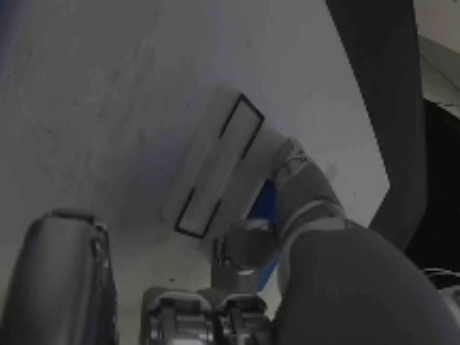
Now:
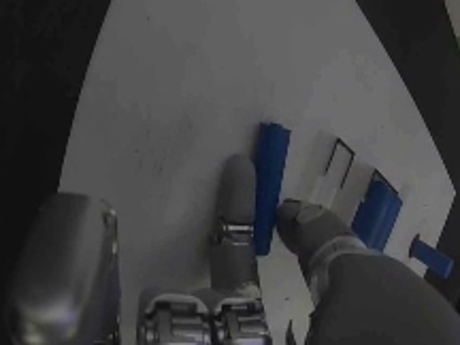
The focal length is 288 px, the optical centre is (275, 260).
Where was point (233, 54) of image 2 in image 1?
out of view
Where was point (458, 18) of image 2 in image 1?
[423, 16]
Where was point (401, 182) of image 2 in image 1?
[327, 163]
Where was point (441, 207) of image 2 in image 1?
[373, 197]
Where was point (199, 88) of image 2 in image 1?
[56, 10]
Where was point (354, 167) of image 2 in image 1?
[266, 138]
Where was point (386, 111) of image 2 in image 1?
[319, 81]
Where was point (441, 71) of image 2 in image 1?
[394, 54]
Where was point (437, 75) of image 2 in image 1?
[388, 58]
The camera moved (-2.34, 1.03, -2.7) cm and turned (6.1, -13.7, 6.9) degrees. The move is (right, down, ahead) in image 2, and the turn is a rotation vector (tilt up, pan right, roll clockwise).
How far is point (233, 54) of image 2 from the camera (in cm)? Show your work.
In image 1: out of view, so can't triangulate
Estimated depth: about 10.6 cm
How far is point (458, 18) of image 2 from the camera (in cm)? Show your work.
In image 1: (423, 16)
Lens distortion: too large to triangulate
Estimated depth: about 103.1 cm
